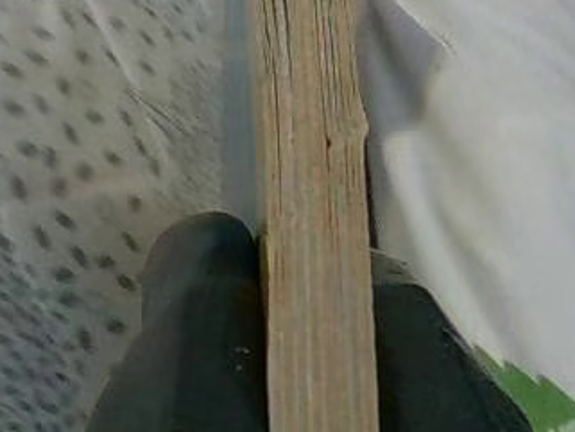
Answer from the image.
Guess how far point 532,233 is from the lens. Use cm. 34.7
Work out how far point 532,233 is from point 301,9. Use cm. 29.3
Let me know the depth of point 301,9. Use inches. 3.1
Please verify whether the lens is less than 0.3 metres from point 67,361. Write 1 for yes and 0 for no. 1
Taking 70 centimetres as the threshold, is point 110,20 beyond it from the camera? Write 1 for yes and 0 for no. 0
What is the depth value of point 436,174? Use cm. 38.5
